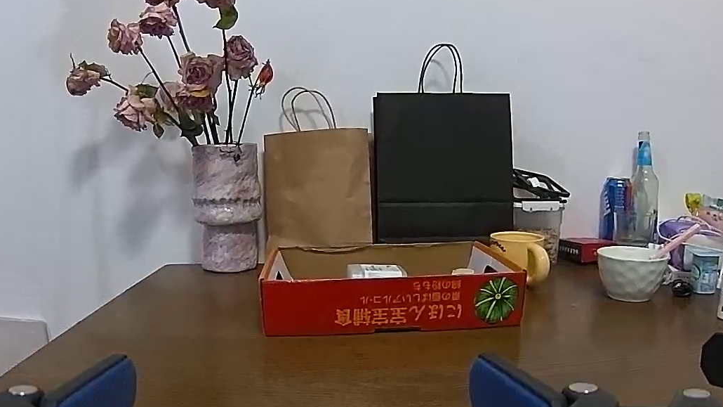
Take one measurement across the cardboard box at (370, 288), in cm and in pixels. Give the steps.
Real span ≈ 32.5 cm
Edges: (260, 293), (525, 282)
Span in the image = √((525 - 260)² + (293 - 282)²) = 265 px
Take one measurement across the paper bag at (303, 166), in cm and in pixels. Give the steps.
Real span ≈ 20.6 cm
Edges: (264, 168), (369, 165)
Span in the image = √((369 - 264)² + (168 - 165)²) = 105 px
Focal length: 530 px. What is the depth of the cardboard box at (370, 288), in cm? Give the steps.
Distance from the camera = focal length · real span / span in the image = 530 · 32.5 / 265 = 65.0 cm
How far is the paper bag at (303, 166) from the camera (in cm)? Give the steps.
Distance from the camera = focal length · real span / span in the image = 530 · 20.6 / 105 = 104.0 cm
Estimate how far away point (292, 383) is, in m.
0.495
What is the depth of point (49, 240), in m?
1.131
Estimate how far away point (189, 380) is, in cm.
50.2
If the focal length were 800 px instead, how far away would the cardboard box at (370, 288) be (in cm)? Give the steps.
Distance from the camera = focal length · real span / span in the image = 800 · 32.5 / 265 = 98.1 cm
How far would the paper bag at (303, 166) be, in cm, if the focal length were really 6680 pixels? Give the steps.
Distance from the camera = focal length · real span / span in the image = 6680 · 20.6 / 105 = 1310.6 cm
